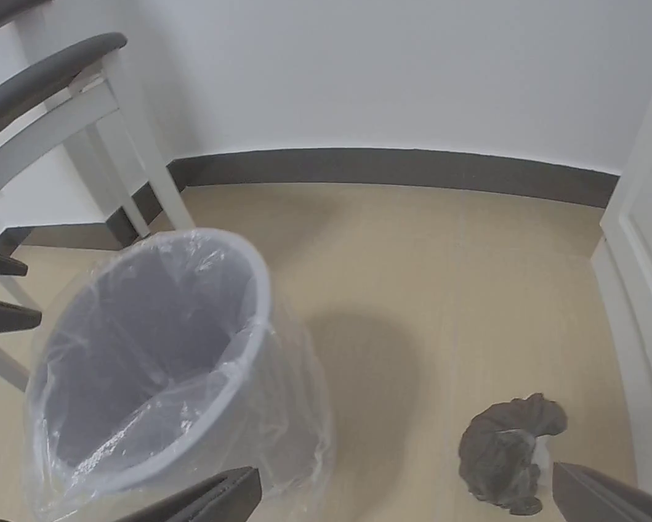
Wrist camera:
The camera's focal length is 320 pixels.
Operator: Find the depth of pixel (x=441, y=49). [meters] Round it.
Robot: 0.53m
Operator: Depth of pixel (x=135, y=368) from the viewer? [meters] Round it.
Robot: 0.31m
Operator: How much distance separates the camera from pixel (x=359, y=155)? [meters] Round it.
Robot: 0.75m
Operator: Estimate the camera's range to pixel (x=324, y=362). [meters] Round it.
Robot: 0.45m
